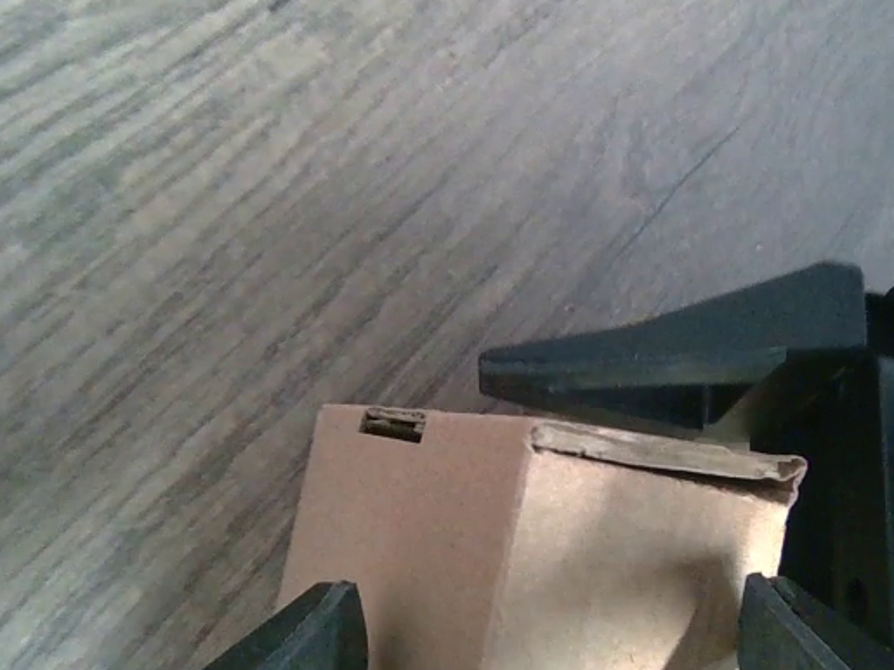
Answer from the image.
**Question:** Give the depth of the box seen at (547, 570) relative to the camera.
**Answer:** roughly 0.083 m

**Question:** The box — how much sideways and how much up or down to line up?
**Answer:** left 0.001 m / up 0.015 m

